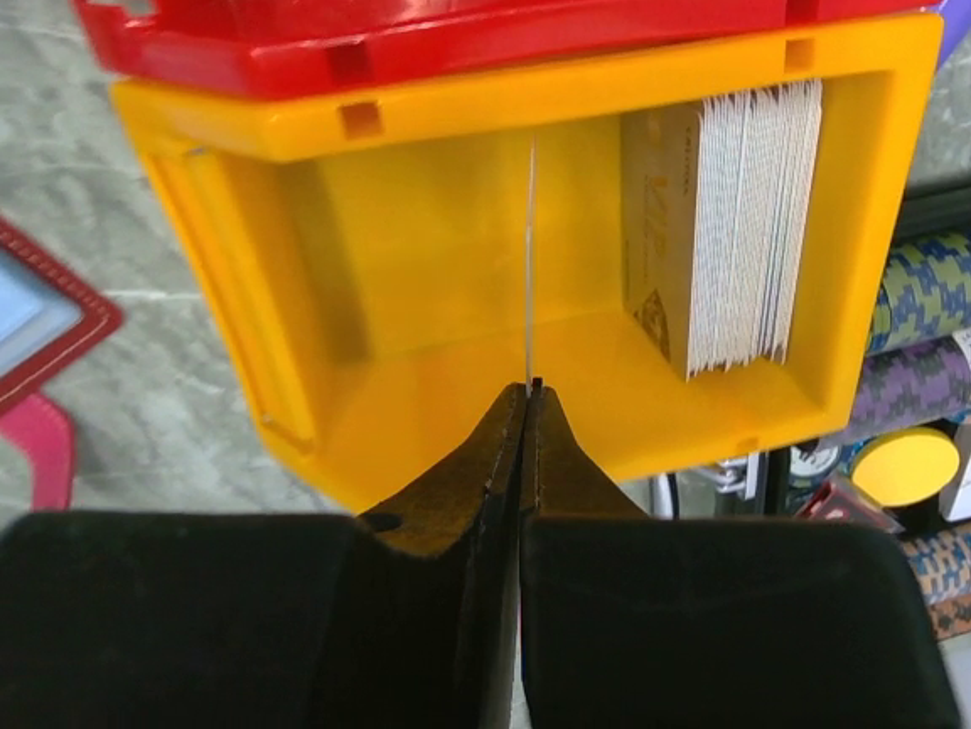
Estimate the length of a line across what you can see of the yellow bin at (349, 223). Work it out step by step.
True size ≈ 17.9 cm
Edges: (210, 298), (889, 240)
Apparent size = √((889 - 210)² + (298 - 240)²) = 681 px
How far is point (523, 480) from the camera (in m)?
0.093
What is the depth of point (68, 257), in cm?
19.7
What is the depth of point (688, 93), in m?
0.134
